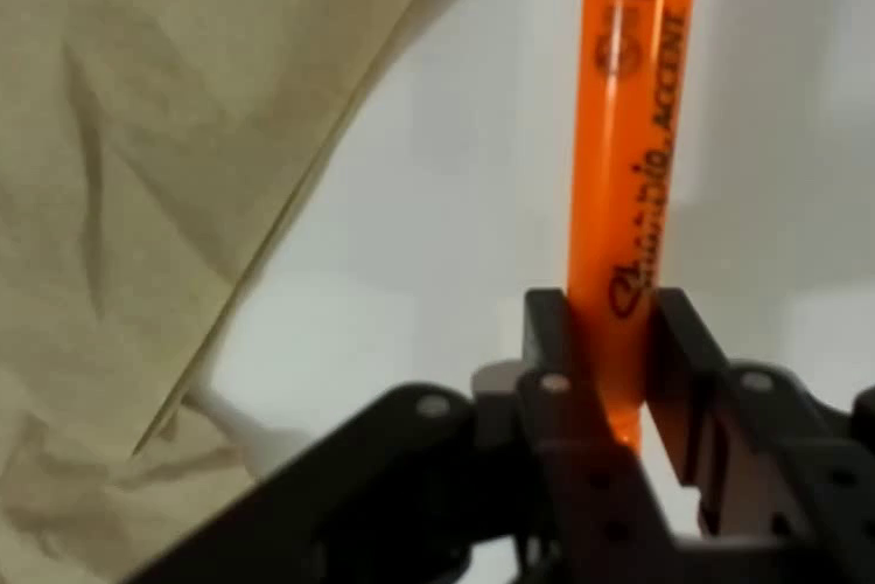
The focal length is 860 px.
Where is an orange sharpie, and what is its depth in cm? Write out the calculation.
Position in the image: (635, 110)
Edge pixels: (573, 172), (669, 180)
Size in pixels = sqrt((669 - 573)^2 + (180 - 172)^2) = 96 px
Actual size ≈ 1.6 cm
Distance = focal length * actual size / size in pixels = 860 * 1.6 / 96 = 14.3 cm
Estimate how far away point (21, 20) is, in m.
0.17
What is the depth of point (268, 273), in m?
0.20
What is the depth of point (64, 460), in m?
0.22
